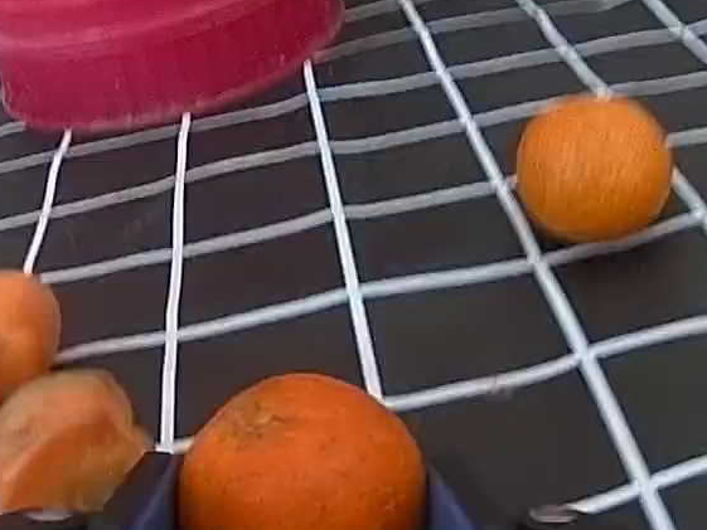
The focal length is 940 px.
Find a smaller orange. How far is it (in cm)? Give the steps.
Position in the image: (594, 166)
Edge pixels: (590, 97), (598, 241)
Size in the image = sqrt((598 - 590)**2 + (241 - 97)**2) = 144 px
Actual size ~ 3.4 cm
Depth = focal length * actual size / size in the image = 940 * 3.4 / 144 = 22.2 cm
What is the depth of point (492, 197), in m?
0.249
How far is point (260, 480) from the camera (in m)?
0.118
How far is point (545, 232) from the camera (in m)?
0.232
